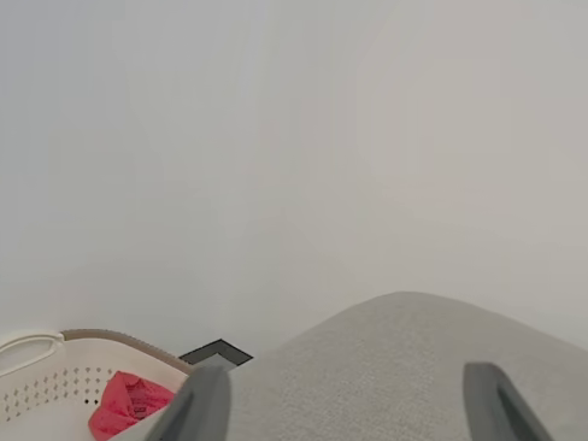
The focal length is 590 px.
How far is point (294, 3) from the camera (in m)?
0.749
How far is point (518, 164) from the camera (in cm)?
67.8
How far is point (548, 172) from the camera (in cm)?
66.4
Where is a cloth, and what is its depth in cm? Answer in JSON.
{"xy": [134, 398], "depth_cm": 68.6}
